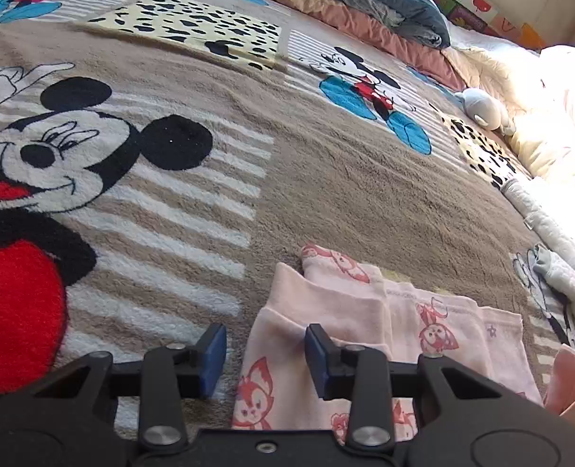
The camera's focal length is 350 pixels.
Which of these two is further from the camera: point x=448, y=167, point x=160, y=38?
That would be point x=448, y=167.
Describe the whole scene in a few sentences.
A grayish-brown blanket with Mickey Mouse designs, stripes and black-spotted patches is spread out flat. A pale pink cloth item printed with reddish animal figures lies on it, close to the black gripper at the bottom of the view. More rumpled bedding and pale fabric sit along the top and right side.
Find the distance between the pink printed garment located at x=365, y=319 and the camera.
Close to 179 millimetres.
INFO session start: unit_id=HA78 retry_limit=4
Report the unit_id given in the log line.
The unit_id is HA78.
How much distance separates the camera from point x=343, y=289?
That's 200 millimetres.
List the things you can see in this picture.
There is a cartoon-print blanket, a pink printed garment, some bedding, a small pale stuffed-looking object and a black gripper.
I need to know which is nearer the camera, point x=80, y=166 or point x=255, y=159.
Point x=80, y=166 is the nearer one.
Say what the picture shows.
It shows a black gripper over a Mickey Mouse blanket with a pale pink printed garment lying on it.
